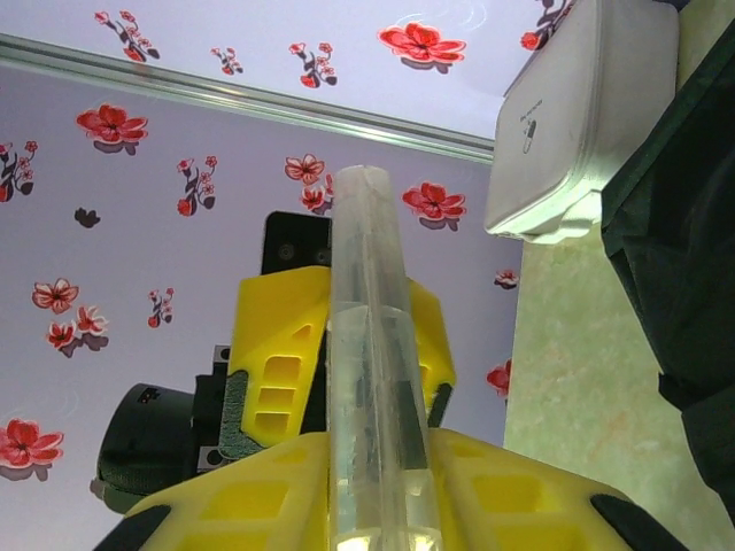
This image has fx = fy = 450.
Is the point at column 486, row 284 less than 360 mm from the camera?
No
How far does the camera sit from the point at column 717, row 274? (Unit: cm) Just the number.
26.6
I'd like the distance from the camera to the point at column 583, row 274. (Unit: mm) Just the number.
539
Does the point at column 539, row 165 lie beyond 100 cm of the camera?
No
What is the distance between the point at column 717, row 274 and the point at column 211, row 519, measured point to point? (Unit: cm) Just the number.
30.9
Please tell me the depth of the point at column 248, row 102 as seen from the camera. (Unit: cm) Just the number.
78.4
